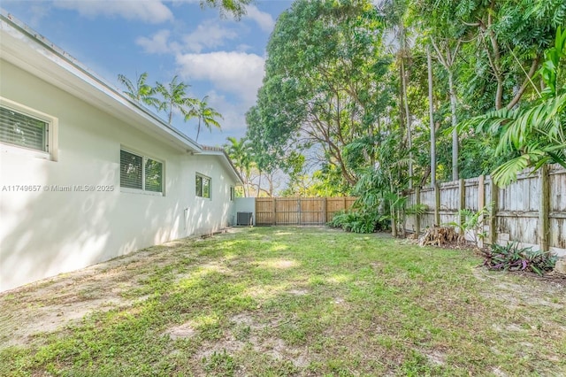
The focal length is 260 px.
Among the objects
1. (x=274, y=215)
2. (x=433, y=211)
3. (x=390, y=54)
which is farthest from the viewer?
(x=274, y=215)

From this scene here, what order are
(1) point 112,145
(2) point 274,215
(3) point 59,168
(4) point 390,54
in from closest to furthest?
(3) point 59,168 < (1) point 112,145 < (4) point 390,54 < (2) point 274,215

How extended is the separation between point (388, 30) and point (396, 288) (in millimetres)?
8936

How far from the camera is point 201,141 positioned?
2056cm

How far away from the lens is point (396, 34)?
8359mm

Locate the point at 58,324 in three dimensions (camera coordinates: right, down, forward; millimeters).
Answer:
(-1895, 1147, 2203)

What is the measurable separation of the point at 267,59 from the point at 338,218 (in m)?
7.61

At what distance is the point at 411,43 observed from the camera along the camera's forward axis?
359 inches

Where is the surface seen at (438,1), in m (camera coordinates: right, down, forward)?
(3.12, -3.76, 5.25)

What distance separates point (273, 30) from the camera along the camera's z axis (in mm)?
10992

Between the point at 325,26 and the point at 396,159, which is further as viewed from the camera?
the point at 325,26

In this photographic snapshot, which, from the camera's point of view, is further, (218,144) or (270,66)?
(218,144)

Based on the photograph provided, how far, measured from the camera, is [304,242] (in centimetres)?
660

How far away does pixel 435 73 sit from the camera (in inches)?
335

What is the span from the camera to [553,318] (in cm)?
227

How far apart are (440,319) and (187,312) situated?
2240 millimetres

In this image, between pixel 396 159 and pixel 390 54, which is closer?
pixel 396 159

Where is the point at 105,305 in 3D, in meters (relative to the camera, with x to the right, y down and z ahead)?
(-1.77, 1.17, 2.60)

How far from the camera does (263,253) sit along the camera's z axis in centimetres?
517

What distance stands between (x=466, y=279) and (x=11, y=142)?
5852 millimetres

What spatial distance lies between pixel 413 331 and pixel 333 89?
10.9 metres

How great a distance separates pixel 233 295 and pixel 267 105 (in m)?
9.77

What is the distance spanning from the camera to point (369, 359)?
1688mm
